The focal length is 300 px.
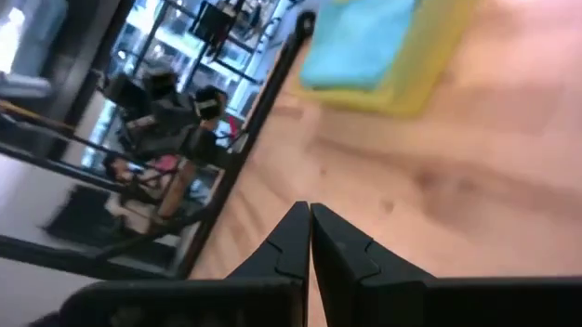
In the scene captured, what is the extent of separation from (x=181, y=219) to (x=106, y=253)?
184 mm

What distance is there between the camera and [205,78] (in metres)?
4.447

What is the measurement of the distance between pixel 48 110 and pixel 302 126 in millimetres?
4718

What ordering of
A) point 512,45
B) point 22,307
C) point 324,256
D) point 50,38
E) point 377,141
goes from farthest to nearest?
point 50,38 > point 22,307 > point 377,141 > point 512,45 > point 324,256

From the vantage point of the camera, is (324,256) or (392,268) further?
(324,256)

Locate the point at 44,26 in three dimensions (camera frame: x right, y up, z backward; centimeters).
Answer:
(-313.4, 174.0, -377.6)

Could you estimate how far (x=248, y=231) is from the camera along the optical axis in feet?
1.916

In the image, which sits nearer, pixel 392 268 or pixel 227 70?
pixel 392 268

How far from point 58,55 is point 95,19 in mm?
666

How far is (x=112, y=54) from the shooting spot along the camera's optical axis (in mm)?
4063

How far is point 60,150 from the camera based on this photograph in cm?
329.4

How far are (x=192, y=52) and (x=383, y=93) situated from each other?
14.973 ft

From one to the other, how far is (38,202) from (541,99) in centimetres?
393.6

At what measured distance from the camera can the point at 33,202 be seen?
2.999 m

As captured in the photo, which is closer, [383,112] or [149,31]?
[383,112]

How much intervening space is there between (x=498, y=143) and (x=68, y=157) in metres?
4.066

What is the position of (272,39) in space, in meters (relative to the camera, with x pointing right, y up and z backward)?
(-0.278, 1.898, -4.620)

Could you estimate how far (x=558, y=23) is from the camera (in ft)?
0.781

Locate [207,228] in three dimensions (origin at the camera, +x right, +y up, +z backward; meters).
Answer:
(-0.218, -0.171, -0.789)

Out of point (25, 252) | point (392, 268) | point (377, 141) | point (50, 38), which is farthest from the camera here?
point (50, 38)

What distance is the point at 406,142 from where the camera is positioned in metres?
0.328

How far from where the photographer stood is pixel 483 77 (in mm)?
276

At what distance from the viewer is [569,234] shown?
0.183 m
